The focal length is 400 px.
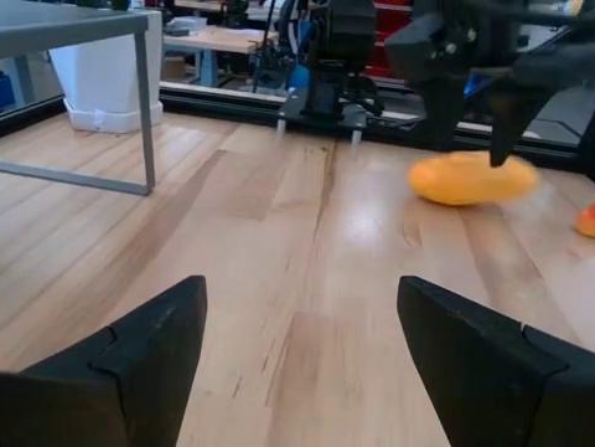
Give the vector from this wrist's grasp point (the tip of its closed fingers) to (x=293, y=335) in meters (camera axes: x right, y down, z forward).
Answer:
(-0.005, 0.048, 0.132)

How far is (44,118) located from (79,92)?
82 millimetres

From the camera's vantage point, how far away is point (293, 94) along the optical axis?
2.083 ft

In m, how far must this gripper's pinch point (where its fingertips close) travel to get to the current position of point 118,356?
0.06

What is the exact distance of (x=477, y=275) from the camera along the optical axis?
323 mm

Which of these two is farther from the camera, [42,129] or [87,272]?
[42,129]

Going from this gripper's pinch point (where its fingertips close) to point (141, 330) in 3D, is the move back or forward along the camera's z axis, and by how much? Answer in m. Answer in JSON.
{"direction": "back", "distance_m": 0.038}

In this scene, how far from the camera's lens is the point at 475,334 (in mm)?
75

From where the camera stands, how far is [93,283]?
0.26m

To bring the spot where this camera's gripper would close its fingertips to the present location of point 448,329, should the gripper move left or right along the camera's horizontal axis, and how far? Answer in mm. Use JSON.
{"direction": "right", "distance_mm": 29}

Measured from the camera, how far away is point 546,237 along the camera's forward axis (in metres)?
0.39

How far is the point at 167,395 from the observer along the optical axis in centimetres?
7.6

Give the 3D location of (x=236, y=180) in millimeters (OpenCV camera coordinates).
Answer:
(-65, -45, 420)

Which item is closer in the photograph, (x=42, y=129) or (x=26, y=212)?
(x=26, y=212)

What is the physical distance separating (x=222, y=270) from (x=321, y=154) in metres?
0.27

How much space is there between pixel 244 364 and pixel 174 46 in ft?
6.08

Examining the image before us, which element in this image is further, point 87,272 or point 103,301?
point 87,272

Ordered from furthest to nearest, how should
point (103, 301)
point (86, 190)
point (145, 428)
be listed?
1. point (86, 190)
2. point (103, 301)
3. point (145, 428)

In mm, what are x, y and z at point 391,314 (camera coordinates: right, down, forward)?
(61, 60, 270)

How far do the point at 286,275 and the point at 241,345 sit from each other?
0.246 ft

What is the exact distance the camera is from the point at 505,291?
0.31 metres

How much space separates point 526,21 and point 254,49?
5.487 ft

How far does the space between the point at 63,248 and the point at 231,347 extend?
0.510 feet

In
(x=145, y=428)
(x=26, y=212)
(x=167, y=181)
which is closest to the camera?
(x=145, y=428)

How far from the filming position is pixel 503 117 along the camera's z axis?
13.36 inches

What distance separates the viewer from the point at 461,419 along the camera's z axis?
81mm

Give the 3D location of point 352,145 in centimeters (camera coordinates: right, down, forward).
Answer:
(7.4, -10.5, 55.4)
